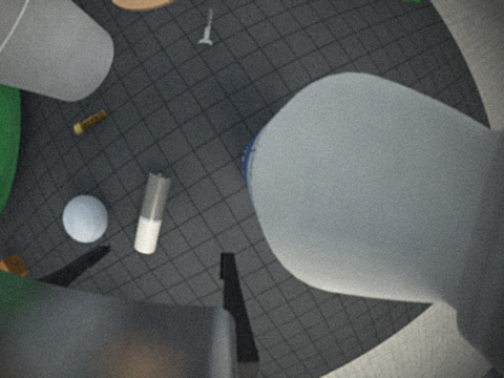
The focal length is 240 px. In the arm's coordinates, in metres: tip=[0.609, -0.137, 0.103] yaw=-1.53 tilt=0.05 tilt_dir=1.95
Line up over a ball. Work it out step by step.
Ball: pixel (85, 218)
Where the gripper would land: (177, 233)
Offset right in the image ~ -0.066 m
Offset up in the image ~ 0.019 m
Image right, in the arm's axes = (cos(yaw), sin(yaw)) = (cos(-1.53), sin(-1.53)) = (0.041, -0.999)
Image up, in the arm's axes = (-sin(yaw), cos(yaw)) = (0.999, 0.041)
Move = offset right * image right + offset up * image up = -0.066 * (0.041, -0.999) + 0.019 * (0.999, 0.041) = (0.016, 0.067) m
New position = tip + move = (0.609, -0.137) + (0.016, 0.067) = (0.625, -0.070) m
Length of the move = sqrt(0.016**2 + 0.067**2) = 0.069 m
Lined up to begin with (within 0.02 m)? 0.069 >= 0.02, so no
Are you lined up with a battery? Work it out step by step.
Battery: pixel (151, 212)
Where the gripper would land: (177, 233)
Offset right in the image ~ -0.016 m
Offset up in the image ~ 0.022 m
Image right, in the arm's axes = (cos(yaw), sin(yaw)) = (cos(-1.53), sin(-1.53)) = (0.041, -0.999)
Image up, in the arm's axes = (-sin(yaw), cos(yaw)) = (0.999, 0.041)
Move = offset right * image right + offset up * image up = -0.016 * (0.041, -0.999) + 0.022 * (0.999, 0.041) = (0.021, 0.017) m
New position = tip + move = (0.609, -0.137) + (0.021, 0.017) = (0.630, -0.120) m
Length of the move = sqrt(0.021**2 + 0.017**2) = 0.027 m
Lined up (within 0.02 m)? 0.027 >= 0.02, so no
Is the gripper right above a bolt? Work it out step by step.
Bolt: pixel (89, 123)
Where the gripper would land: (177, 233)
Offset right in the image ~ -0.078 m
Offset up in the image ~ 0.096 m
Image right, in the arm's axes = (cos(yaw), sin(yaw)) = (cos(-1.53), sin(-1.53)) = (0.041, -0.999)
Image up, in the arm's axes = (-sin(yaw), cos(yaw)) = (0.999, 0.041)
Move = offset right * image right + offset up * image up = -0.078 * (0.041, -0.999) + 0.096 * (0.999, 0.041) = (0.093, 0.082) m
New position = tip + move = (0.609, -0.137) + (0.093, 0.082) = (0.702, -0.055) m
Length of the move = sqrt(0.093**2 + 0.082**2) = 0.124 m
Lined up (within 0.02 m)? 0.124 >= 0.02, so no
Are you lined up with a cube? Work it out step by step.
Cube: pixel (14, 265)
Where the gripper would land: (177, 233)
Offset right in the image ~ -0.212 m
Offset up in the image ~ -0.056 m
Image right, in the arm's axes = (cos(yaw), sin(yaw)) = (cos(-1.53), sin(-1.53)) = (0.041, -0.999)
Image up, in the arm's axes = (-sin(yaw), cos(yaw)) = (0.999, 0.041)
Move = offset right * image right + offset up * image up = -0.212 * (0.041, -0.999) + (-0.056) * (0.999, 0.041) = (-0.065, 0.209) m
New position = tip + move = (0.609, -0.137) + (-0.065, 0.209) = (0.544, 0.072) m
Length of the move = sqrt((-0.065)**2 + 0.209**2) = 0.219 m
Lined up (within 0.02 m)? 0.219 >= 0.02, so no
